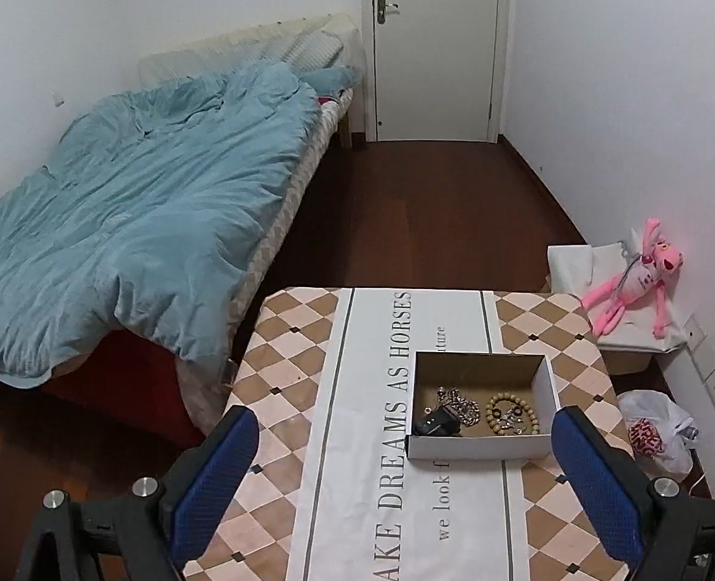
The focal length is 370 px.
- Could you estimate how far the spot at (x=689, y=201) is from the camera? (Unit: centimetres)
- 68.3 centimetres
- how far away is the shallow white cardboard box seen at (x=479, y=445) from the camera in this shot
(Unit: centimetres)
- 37.7 centimetres
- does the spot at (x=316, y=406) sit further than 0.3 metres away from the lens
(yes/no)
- Yes
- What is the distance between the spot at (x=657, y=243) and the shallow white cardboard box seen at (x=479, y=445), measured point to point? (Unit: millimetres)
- 856 millimetres
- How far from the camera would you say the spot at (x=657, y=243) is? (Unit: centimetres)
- 78.2 centimetres
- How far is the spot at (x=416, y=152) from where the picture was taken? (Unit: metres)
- 2.328 metres
